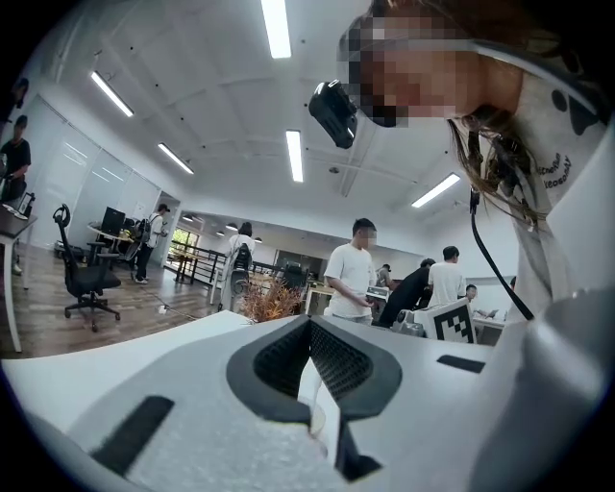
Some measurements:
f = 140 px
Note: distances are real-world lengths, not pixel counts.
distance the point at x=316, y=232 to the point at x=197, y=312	3.20 m
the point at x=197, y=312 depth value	2.02 m
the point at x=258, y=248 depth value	4.84 m
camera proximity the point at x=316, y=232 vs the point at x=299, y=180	the point at x=299, y=180
